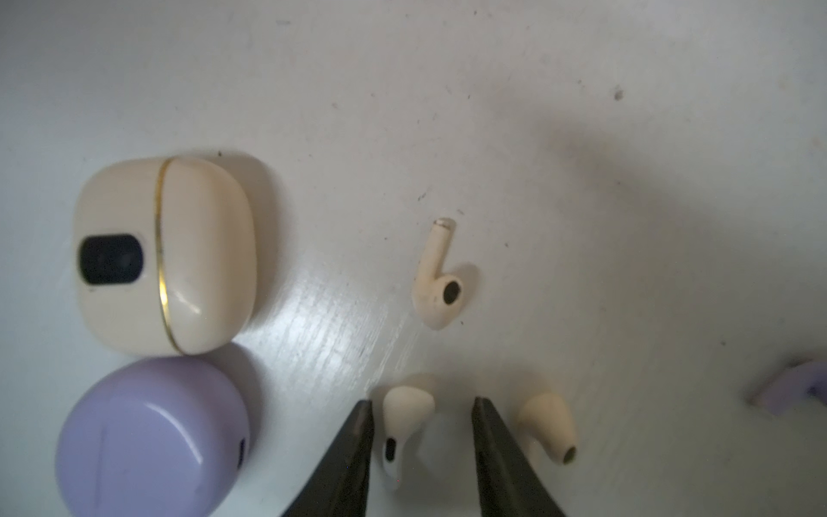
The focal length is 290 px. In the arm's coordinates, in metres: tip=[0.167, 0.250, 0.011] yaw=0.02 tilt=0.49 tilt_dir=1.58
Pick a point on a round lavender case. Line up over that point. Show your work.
Round lavender case: pixel (153, 440)
Where the gripper would land: (420, 416)
Error right in the image ≈ -0.073 m
Error up in the image ≈ 0.001 m
Image right, in the arm's axes = (cos(yaw), sin(yaw)) = (cos(0.02), sin(0.02)) = (1.000, 0.020)
Image up, in the arm's axes = (-sin(yaw), cos(yaw)) = (-0.020, 1.000)
Move = error right * image right + error up * image up = -0.073 * (1.000, 0.020) + 0.001 * (-0.020, 1.000) = (-0.073, 0.000) m
Goal = tip + move = (0.167, 0.250) + (-0.073, 0.000) = (0.094, 0.250) m
Length of the move = sqrt((-0.073)^2 + 0.000^2) = 0.073 m
Lined up already (within 0.02 m)? 0.073 >= 0.02, so no
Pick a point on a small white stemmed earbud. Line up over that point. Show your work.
Small white stemmed earbud: pixel (544, 418)
Where the gripper would land: (420, 416)
Error right in the image ≈ 0.038 m
Error up in the image ≈ 0.000 m
Image right, in the arm's axes = (cos(yaw), sin(yaw)) = (cos(0.02), sin(0.02)) = (1.000, 0.020)
Image up, in the arm's axes = (-sin(yaw), cos(yaw)) = (-0.020, 1.000)
Move = error right * image right + error up * image up = 0.038 * (1.000, 0.020) + 0.000 * (-0.020, 1.000) = (0.038, 0.001) m
Goal = tip + move = (0.167, 0.250) + (0.038, 0.001) = (0.205, 0.251) m
Length of the move = sqrt(0.038^2 + 0.001^2) = 0.038 m
Lined up already (within 0.02 m)? 0.038 >= 0.02, so no
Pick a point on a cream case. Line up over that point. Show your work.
Cream case: pixel (165, 238)
Where the gripper would land: (420, 416)
Error right in the image ≈ -0.067 m
Error up in the image ≈ 0.053 m
Image right, in the arm's axes = (cos(yaw), sin(yaw)) = (cos(0.02), sin(0.02)) = (1.000, 0.020)
Image up, in the arm's axes = (-sin(yaw), cos(yaw)) = (-0.020, 1.000)
Move = error right * image right + error up * image up = -0.067 * (1.000, 0.020) + 0.053 * (-0.020, 1.000) = (-0.068, 0.052) m
Goal = tip + move = (0.167, 0.250) + (-0.068, 0.052) = (0.099, 0.302) m
Length of the move = sqrt((-0.068)^2 + 0.052^2) = 0.086 m
Lined up already (within 0.02 m)? 0.086 >= 0.02, so no
